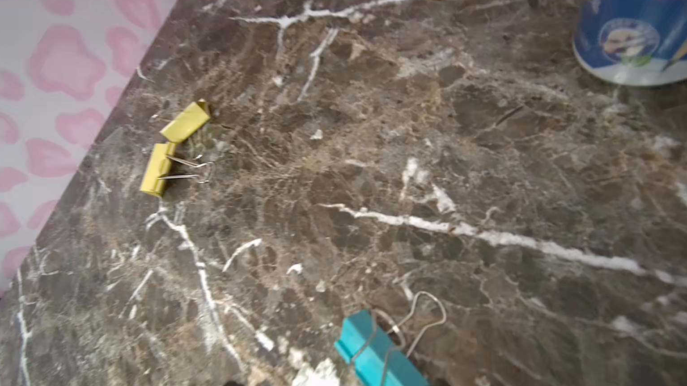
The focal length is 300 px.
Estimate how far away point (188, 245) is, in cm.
27.8
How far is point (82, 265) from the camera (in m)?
0.356
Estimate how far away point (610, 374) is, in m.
0.129
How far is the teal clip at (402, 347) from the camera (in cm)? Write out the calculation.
True span: about 5.9 cm
Endpoints: (359, 379), (446, 315)
Span in the image = sqrt((446 - 359)^2 + (379 - 315)^2) = 108 px
Depth = focal length * true span / span in the image = 300 * 5.9 / 108 = 16.4 cm
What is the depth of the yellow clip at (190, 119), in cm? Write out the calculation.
True span: about 5.2 cm
Endpoints: (168, 139), (206, 106)
Span in the image = sqrt((206 - 168)^2 + (139 - 106)^2) = 50 px
Depth = focal length * true span / span in the image = 300 * 5.2 / 50 = 31.2 cm
